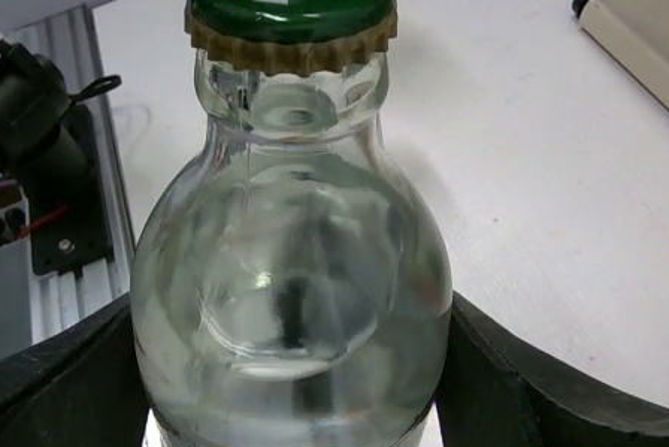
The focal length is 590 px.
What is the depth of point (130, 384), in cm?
11.9
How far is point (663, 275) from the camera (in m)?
0.41
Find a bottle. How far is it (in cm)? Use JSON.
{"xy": [291, 293], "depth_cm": 9.8}
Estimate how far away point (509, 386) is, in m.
0.08
